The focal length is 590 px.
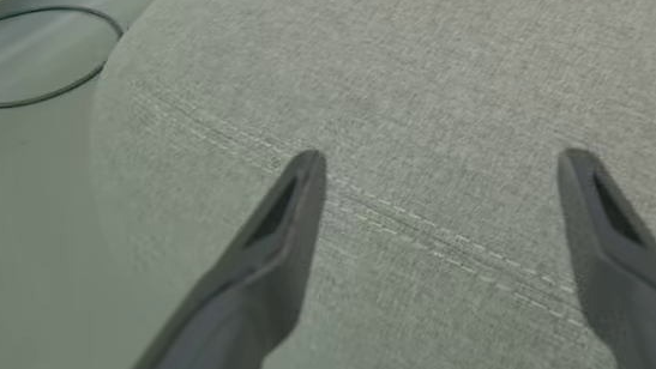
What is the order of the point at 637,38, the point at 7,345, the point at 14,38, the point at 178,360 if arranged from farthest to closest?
the point at 14,38, the point at 7,345, the point at 637,38, the point at 178,360

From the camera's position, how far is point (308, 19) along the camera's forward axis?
10.16 inches

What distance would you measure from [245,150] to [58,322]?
0.39 meters

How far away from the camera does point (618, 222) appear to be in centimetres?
8.1

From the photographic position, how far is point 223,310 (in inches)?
3.08

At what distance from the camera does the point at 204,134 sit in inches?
9.90

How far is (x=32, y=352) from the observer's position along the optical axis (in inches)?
21.29

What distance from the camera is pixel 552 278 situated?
7.17 inches

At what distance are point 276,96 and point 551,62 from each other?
0.363 feet

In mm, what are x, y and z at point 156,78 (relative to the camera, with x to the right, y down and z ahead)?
(-76, -48, 273)

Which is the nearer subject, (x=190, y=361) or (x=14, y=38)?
(x=190, y=361)

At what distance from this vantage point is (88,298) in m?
0.57

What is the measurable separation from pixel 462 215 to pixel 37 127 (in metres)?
0.66

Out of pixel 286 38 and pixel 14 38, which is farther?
pixel 14 38

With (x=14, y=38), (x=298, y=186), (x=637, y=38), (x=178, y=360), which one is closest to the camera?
(x=178, y=360)

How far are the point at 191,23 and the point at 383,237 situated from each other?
14.4 centimetres

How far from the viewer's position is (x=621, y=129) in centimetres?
19.6

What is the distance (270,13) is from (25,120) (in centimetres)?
58.2

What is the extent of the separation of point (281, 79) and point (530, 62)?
0.10 m

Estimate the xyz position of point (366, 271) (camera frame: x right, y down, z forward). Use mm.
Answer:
(14, 31, 216)

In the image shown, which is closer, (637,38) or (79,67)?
(637,38)

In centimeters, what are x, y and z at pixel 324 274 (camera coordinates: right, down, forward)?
(-0.1, 3.3, 22.7)

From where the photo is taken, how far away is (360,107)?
0.23m
